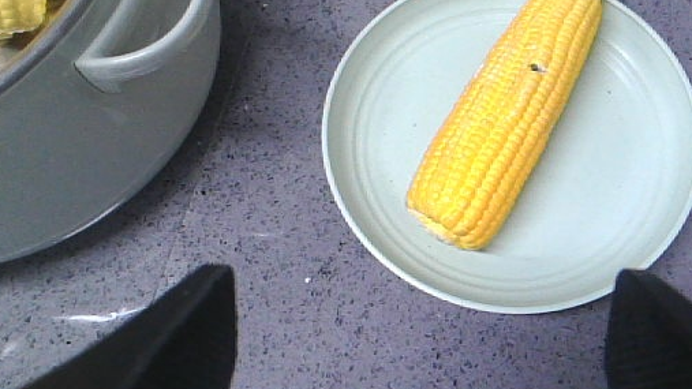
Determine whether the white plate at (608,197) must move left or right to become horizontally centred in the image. left
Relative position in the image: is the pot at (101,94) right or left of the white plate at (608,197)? left
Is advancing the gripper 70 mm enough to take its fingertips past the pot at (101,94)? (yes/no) No.
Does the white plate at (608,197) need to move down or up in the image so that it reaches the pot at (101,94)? up
